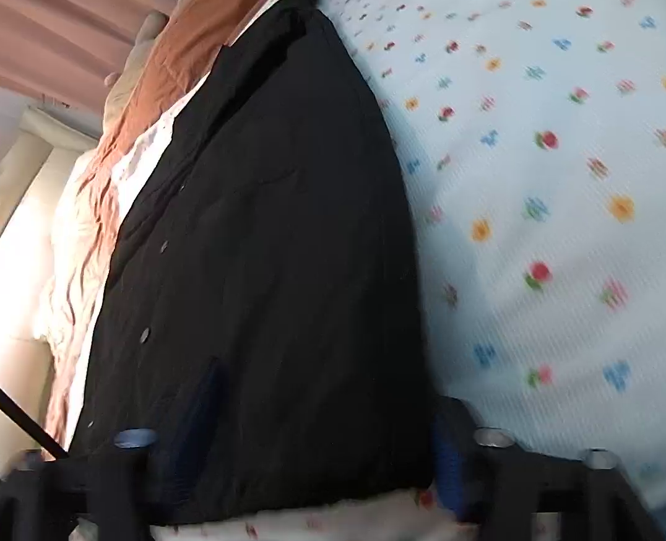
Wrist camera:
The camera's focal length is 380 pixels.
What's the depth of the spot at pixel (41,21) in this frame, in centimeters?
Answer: 114.0 cm
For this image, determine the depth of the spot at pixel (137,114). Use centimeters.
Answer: 100.0 cm
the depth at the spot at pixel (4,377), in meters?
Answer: 0.899 m
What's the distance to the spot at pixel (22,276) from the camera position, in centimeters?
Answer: 113.8 cm
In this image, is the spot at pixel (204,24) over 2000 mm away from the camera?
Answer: no
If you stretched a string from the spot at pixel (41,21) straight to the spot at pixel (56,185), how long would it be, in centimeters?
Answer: 86.6 cm
